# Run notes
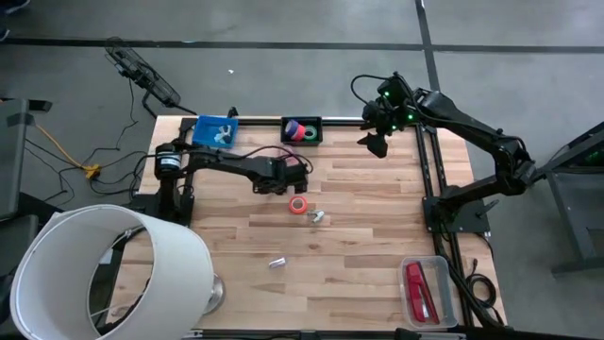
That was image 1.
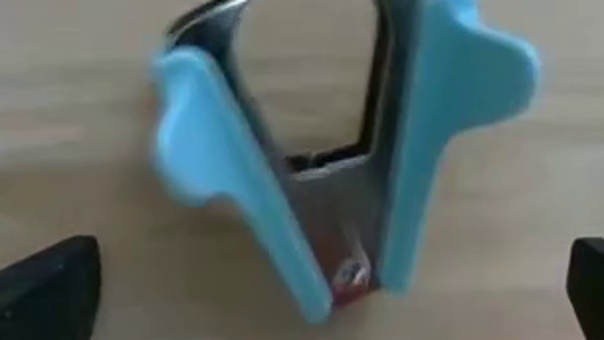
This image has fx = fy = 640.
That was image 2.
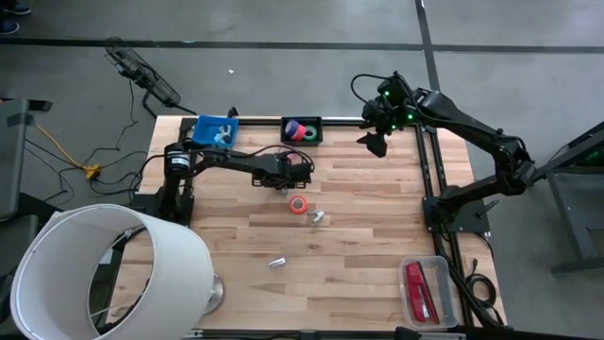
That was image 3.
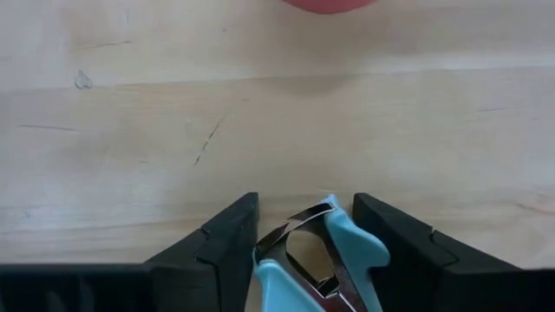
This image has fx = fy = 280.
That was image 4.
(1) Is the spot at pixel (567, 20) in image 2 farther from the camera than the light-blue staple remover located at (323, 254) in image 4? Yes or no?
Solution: Yes.
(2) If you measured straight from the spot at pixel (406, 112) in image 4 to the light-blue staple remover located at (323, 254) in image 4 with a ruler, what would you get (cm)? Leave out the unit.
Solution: 6.3
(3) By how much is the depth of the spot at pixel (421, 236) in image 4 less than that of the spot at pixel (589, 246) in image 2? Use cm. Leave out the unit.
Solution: 3.2
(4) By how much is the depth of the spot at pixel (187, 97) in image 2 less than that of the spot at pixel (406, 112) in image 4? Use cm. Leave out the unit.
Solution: 2.9
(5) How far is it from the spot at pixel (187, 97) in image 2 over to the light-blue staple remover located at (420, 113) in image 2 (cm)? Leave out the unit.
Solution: 3.4
